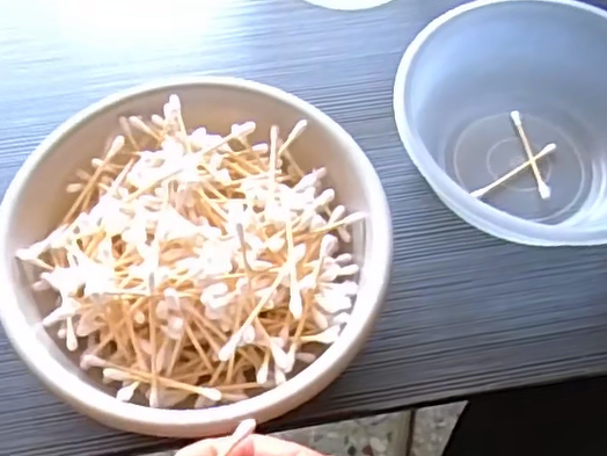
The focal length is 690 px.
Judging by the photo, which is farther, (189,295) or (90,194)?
(90,194)

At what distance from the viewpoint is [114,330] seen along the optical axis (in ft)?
1.10

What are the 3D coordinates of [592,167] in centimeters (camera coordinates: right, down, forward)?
(18.1, -3.8, 43.9)

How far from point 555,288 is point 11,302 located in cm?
29.5

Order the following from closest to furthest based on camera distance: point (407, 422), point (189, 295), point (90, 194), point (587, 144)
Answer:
point (189, 295), point (90, 194), point (587, 144), point (407, 422)

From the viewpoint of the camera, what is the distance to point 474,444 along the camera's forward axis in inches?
17.42

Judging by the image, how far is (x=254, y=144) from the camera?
1.256ft

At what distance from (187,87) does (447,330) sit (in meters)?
0.20

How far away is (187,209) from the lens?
358mm

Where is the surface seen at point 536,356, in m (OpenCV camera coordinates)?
(0.129, 0.071, 0.382)

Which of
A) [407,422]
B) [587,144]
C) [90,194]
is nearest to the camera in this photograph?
[90,194]

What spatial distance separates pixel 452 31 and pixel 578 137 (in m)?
0.11

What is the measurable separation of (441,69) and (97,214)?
0.731 feet

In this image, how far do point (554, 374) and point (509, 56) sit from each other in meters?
0.20

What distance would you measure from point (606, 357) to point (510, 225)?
90mm

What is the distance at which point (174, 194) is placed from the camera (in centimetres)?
35.1

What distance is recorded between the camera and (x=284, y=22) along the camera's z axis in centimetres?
49.7

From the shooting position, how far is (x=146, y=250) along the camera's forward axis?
33.5cm

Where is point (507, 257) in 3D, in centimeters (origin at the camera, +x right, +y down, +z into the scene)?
(12.0, 1.7, 41.0)

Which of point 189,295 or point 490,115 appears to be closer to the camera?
point 189,295

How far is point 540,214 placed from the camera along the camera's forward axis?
0.42m

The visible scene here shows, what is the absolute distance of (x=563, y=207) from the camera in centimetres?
42.3

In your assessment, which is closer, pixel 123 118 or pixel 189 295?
pixel 189 295
